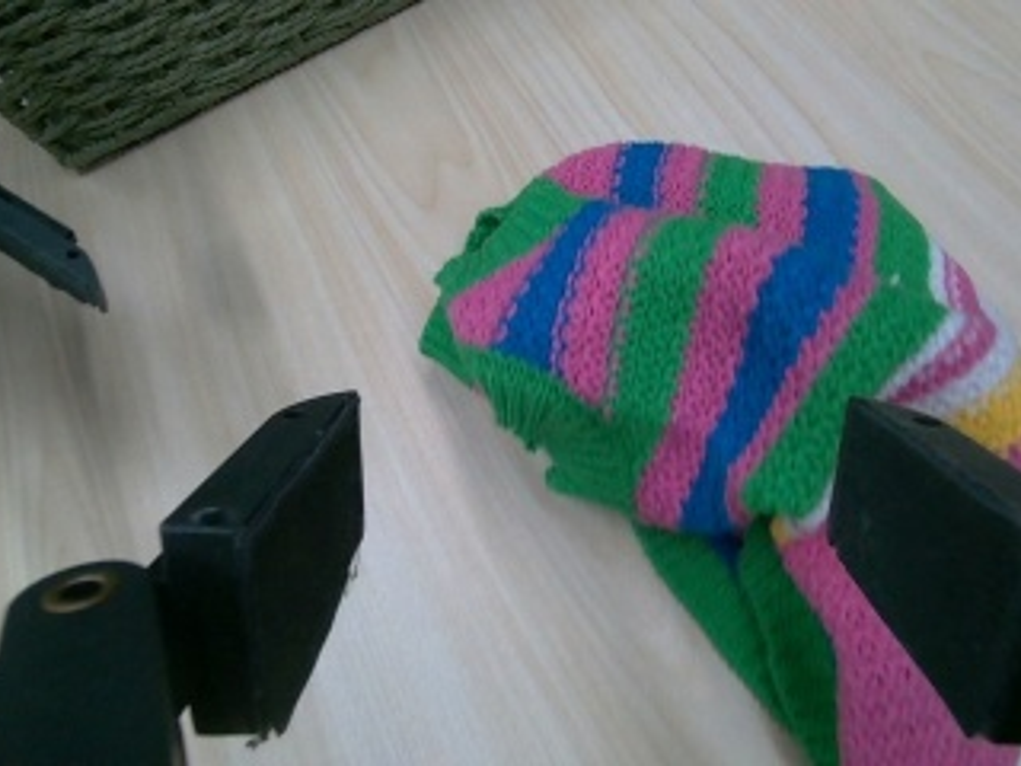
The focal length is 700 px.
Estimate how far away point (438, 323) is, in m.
0.213
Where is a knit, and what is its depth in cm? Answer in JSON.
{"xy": [697, 292], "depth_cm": 15.7}
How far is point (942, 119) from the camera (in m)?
0.237
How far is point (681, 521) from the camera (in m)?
0.172
